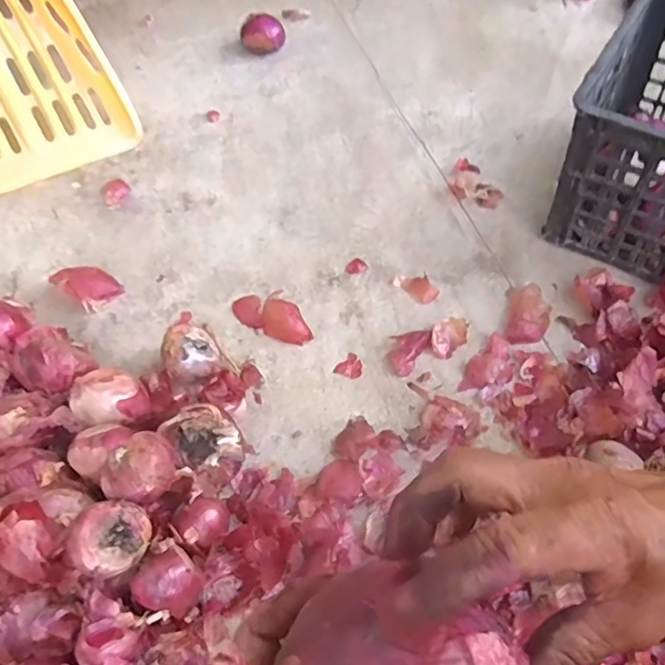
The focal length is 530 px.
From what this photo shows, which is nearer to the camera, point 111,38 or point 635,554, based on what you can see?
point 635,554

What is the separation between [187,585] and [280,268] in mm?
559

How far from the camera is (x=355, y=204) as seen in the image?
1.06m

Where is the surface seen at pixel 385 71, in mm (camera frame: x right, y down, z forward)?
(130, -540, 1247)

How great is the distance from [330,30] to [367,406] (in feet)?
3.07

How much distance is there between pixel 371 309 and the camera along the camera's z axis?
0.93 m

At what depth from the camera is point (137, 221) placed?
1.10 m

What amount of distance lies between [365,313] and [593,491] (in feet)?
2.50

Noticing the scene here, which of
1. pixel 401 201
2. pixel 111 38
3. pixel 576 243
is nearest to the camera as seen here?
pixel 576 243

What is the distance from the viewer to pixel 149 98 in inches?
50.54

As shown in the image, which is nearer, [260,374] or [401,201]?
[260,374]

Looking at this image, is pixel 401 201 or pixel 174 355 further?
pixel 401 201

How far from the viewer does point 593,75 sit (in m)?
0.78

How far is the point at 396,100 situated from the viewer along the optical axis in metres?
1.20

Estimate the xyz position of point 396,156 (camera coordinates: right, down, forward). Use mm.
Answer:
(137, -332, 1110)

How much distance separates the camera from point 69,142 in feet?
4.03

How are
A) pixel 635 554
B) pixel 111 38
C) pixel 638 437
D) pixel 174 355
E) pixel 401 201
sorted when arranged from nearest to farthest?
pixel 635 554
pixel 638 437
pixel 174 355
pixel 401 201
pixel 111 38

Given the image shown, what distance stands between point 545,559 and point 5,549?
677mm

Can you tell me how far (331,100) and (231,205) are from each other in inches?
13.30

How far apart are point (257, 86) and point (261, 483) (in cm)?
89.2

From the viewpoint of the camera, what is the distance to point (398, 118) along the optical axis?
1168 mm

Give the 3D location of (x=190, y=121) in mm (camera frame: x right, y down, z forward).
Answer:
(-275, -414, 1245)

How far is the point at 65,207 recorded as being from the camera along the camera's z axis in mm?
1145
